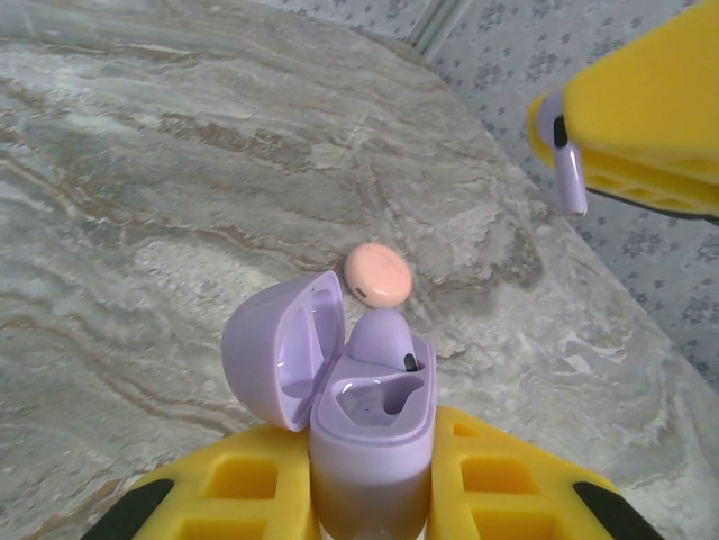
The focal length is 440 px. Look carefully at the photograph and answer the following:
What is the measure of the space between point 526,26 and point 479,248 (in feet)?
1.416

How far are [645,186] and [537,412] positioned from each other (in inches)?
9.82

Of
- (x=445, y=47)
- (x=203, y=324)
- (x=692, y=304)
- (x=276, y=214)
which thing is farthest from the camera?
(x=445, y=47)

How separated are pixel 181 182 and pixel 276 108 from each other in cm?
14.4

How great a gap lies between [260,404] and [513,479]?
4.1cm

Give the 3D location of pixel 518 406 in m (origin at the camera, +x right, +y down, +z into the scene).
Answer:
(0.112, 0.100, 0.322)

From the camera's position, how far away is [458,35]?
28.67 inches

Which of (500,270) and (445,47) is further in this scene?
(445,47)

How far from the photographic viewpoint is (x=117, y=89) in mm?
297

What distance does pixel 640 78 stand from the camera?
9.1cm

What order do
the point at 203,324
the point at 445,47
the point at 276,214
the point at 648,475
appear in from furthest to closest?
the point at 445,47 > the point at 648,475 > the point at 276,214 > the point at 203,324

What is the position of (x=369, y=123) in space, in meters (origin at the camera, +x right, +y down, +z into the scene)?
(0.004, -0.154, 0.462)

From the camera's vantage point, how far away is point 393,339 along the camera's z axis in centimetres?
8.8

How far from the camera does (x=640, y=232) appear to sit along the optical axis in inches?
24.06

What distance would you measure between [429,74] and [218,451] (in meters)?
0.687

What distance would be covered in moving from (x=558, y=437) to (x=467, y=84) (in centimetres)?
59.7

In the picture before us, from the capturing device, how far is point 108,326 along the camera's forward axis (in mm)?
203

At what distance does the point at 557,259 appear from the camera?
0.510 meters

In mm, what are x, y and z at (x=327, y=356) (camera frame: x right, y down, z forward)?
(-8, 18, 92)

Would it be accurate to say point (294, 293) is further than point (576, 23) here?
No

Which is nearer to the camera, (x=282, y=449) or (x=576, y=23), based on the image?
(x=282, y=449)

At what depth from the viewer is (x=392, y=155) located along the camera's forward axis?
44.5cm

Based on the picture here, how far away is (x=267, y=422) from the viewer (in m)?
0.071
